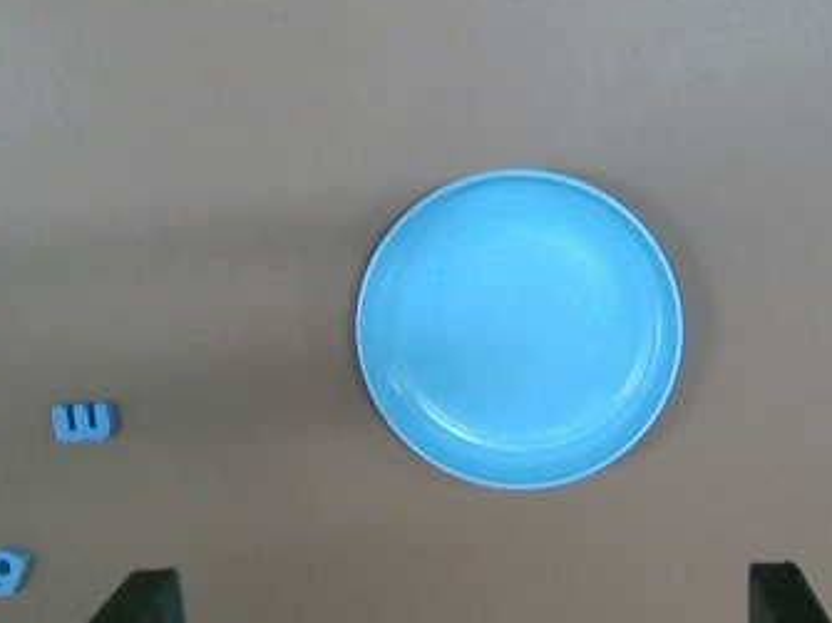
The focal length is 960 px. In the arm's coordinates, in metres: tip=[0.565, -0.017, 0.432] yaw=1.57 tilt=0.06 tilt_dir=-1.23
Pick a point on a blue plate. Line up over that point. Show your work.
Blue plate: pixel (517, 313)
Going straight down, the gripper lands at: (545, 232)
Offset right in the image ≈ -0.018 m
Offset up in the image ≈ -0.051 m
Image right, in the arm's axes = (cos(yaw), sin(yaw)) = (cos(1.57), sin(1.57)) = (0.001, 1.000)
Image up, in the arm's axes = (-sin(yaw), cos(yaw)) = (-1.000, 0.001)
Move = offset right × image right + offset up × image up = -0.018 × (0.001, 1.000) + (-0.051) × (-1.000, 0.001) = (0.051, -0.018) m
Target = tip + move = (0.565, -0.017) + (0.051, -0.018) = (0.616, -0.035) m
Distance to move = √(0.051² + (-0.018)²) = 0.054 m
Lined up before the move (within 0.02 m)? 0.054 ≥ 0.02, so no
